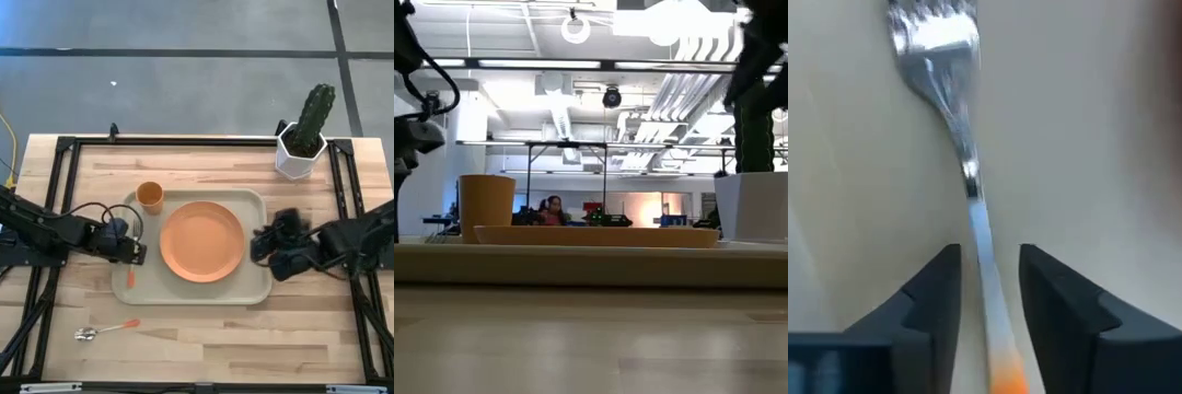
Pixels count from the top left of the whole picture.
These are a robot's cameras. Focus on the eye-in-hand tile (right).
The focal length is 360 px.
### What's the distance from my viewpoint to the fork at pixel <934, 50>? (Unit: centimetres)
9.3 cm

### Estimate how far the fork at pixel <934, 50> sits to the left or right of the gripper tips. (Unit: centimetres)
left 1.7 cm

